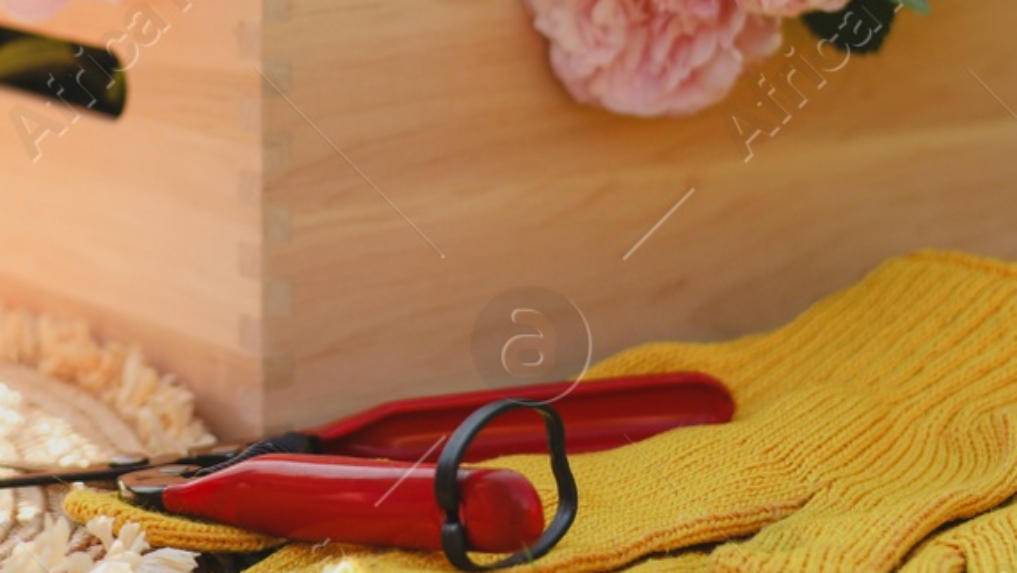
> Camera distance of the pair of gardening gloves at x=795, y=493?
82 cm
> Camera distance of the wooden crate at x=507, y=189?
89 cm
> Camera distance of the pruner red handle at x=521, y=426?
85 cm
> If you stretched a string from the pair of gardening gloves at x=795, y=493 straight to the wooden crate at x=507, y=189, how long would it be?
11 cm
